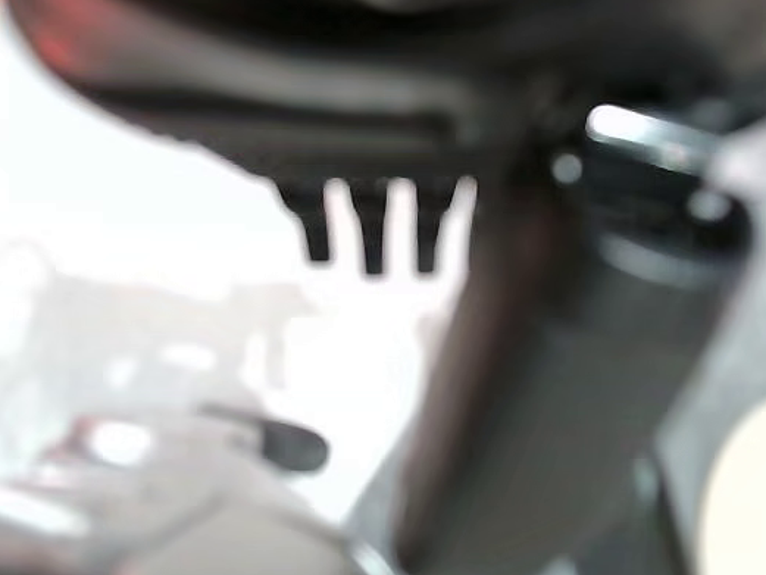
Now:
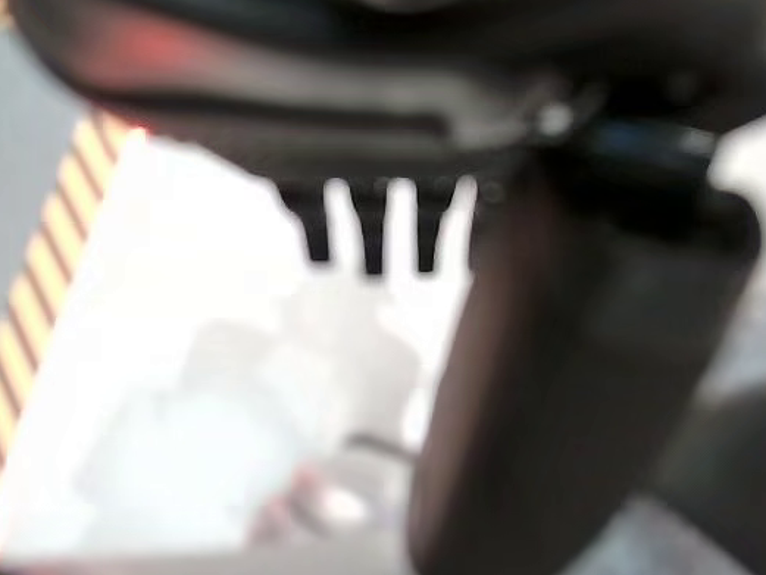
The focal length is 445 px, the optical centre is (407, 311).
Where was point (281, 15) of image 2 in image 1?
on the gripper
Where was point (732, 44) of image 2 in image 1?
on the gripper
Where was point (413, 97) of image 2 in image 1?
on the gripper
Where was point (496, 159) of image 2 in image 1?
on the gripper
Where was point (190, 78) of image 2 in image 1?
on the gripper
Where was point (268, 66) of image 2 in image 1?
on the gripper
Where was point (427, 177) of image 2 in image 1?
on the gripper
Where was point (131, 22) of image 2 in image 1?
on the gripper
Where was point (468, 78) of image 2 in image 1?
on the gripper
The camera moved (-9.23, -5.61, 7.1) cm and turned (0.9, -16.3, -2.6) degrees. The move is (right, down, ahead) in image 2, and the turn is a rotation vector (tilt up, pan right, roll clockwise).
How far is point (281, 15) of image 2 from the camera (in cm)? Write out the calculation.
In image 1: it moves with the camera, so can't triangulate
Depth ≈ 3.9 cm
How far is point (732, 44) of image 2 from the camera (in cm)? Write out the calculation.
In image 1: it moves with the camera, so can't triangulate
Depth ≈ 3.8 cm
